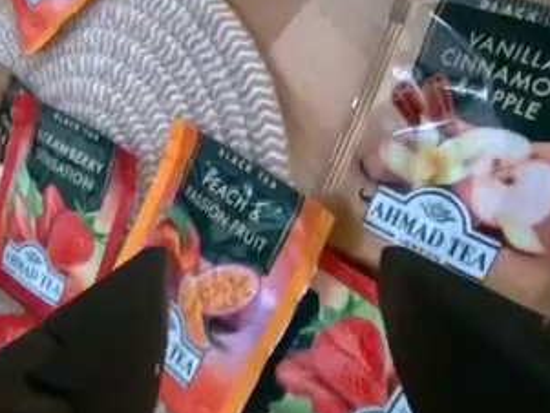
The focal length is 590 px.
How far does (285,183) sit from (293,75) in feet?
0.115

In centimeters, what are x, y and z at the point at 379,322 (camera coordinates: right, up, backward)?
(2.5, -2.8, -15.1)

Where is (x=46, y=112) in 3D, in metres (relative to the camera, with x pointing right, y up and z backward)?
(-0.084, 0.034, -0.209)

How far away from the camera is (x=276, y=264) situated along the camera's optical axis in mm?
160

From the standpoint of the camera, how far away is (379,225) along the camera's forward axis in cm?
15.5

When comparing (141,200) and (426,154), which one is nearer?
(426,154)

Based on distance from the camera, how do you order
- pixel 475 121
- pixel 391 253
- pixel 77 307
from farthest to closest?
1. pixel 475 121
2. pixel 391 253
3. pixel 77 307

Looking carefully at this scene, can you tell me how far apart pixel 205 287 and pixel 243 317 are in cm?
1.5

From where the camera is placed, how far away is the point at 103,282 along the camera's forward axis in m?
0.087

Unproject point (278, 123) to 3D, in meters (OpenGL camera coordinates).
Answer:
(0.001, 0.024, -0.171)

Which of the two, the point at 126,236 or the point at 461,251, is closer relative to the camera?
the point at 461,251

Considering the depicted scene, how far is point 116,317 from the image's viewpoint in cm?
7.5

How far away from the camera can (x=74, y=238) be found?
7.97 inches

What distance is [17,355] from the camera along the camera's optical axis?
2.53 inches

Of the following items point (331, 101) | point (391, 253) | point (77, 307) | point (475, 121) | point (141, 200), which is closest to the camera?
point (77, 307)

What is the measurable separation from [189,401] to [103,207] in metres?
0.069

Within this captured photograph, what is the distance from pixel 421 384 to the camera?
93mm

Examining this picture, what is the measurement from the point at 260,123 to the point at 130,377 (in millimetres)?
106

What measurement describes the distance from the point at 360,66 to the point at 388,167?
30 millimetres

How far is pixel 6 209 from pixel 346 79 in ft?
0.461

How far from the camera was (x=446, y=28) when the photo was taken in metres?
0.149

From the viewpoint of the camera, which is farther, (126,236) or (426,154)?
(126,236)

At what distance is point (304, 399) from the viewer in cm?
15.9
